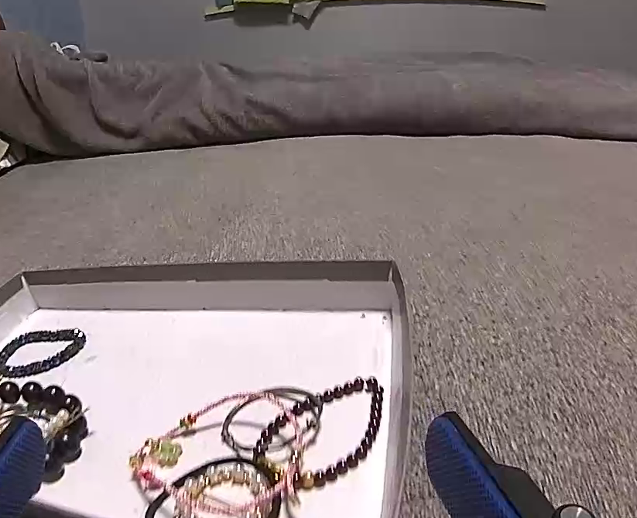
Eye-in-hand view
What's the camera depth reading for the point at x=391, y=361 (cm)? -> 25.5 cm or so.
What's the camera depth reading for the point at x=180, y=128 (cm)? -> 81.2 cm or so.
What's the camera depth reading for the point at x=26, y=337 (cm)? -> 29.4 cm or so.
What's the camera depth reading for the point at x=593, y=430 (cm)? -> 18.6 cm or so.
